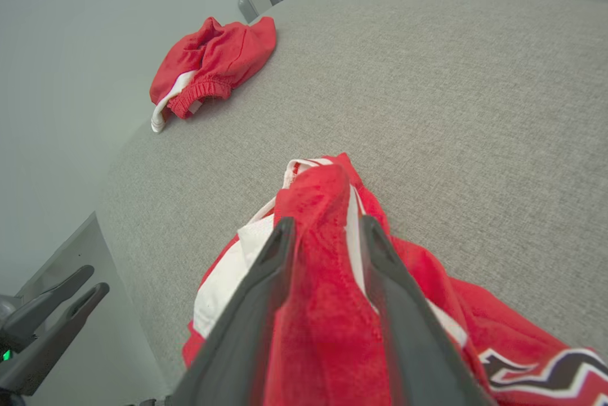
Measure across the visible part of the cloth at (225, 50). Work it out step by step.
Actual size ≈ 19.4 cm
Endpoints: (155, 106), (269, 17)
Size in pixels = sqrt((269 - 155)^2 + (106 - 17)^2) = 145 px
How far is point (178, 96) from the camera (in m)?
0.328
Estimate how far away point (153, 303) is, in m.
0.255
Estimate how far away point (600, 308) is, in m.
0.121
